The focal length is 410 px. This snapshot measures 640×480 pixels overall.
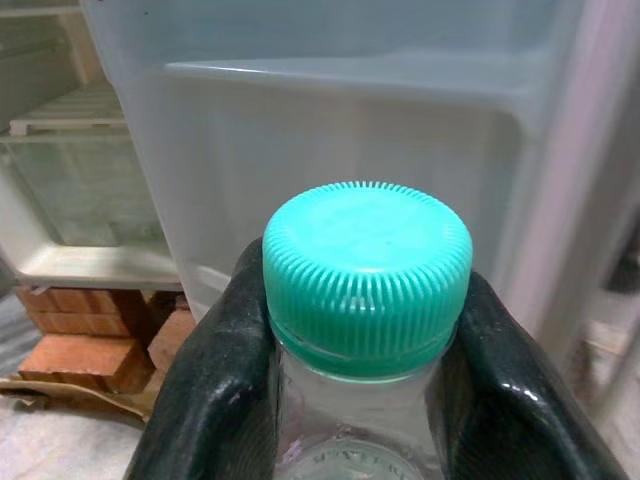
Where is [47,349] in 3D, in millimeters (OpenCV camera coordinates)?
(-559, 237, 839)

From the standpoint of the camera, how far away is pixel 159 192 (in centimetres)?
42.6

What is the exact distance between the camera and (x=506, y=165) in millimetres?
239

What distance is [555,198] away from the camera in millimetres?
227

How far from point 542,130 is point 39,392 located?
0.970m

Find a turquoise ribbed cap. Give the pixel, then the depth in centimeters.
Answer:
(367, 275), 5.8 centimeters

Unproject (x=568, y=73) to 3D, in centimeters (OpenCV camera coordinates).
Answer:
(12.5, -8.0, 19.7)

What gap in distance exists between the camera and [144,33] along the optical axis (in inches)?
13.71

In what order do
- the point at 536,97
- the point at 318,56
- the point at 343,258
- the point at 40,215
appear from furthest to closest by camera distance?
the point at 40,215 → the point at 318,56 → the point at 536,97 → the point at 343,258

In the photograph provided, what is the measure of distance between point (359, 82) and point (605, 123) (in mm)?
138

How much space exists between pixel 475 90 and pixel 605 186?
10.1 centimetres

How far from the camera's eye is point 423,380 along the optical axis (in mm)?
68

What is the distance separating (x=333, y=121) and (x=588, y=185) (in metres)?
0.164

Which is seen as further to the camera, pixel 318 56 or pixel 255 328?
pixel 318 56

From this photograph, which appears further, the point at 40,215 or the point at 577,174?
the point at 40,215

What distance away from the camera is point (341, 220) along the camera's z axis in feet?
0.225

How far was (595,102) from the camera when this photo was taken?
0.196m

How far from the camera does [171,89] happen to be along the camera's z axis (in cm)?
34.7
